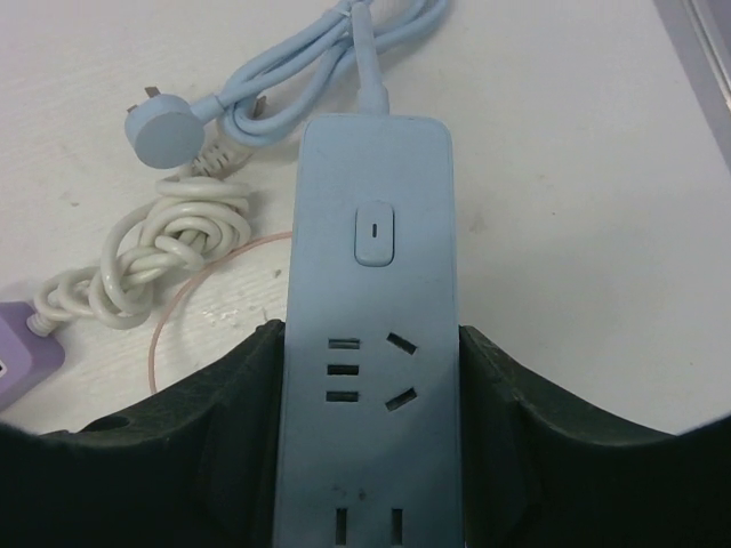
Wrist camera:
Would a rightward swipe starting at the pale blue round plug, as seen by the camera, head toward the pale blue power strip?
Yes
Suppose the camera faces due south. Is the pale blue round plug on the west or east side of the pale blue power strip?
East
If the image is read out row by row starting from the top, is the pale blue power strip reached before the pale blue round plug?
No
